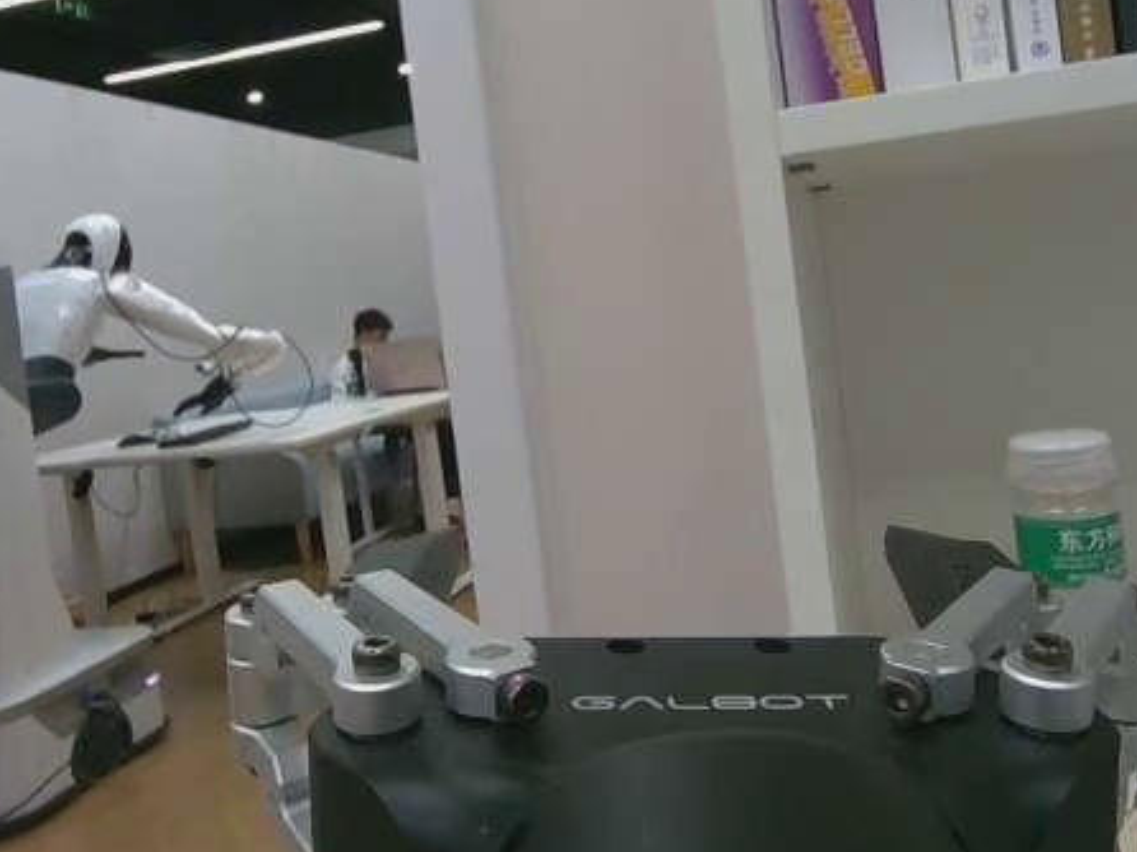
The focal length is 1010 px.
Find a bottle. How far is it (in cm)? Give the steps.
Pixel: (1061, 470)
Opposite edges: (1015, 514), (1114, 502)
Size in pixels = sqrt((1114 - 1015)**2 + (514 - 502)**2) = 100 px
True size ~ 3.7 cm
Depth = focal length * true size / size in pixels = 1010 * 3.7 / 100 = 37.4 cm
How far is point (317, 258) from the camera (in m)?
5.621
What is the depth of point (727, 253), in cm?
65.1
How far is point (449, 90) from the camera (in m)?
0.686
